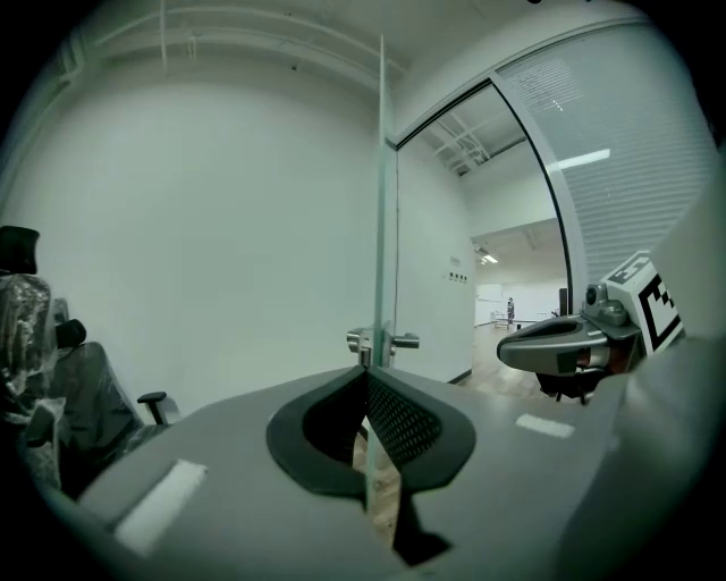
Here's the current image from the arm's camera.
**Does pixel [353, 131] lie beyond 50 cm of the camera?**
yep

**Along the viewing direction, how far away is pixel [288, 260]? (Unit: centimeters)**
94.3 cm from the camera.

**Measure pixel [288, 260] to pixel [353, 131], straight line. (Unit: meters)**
Best guess: 1.300 m.

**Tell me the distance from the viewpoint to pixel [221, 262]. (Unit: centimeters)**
Maybe 74.1 cm.

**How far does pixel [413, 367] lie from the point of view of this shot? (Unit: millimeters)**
Its depth is about 1558 mm.

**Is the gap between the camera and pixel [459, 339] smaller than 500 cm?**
yep

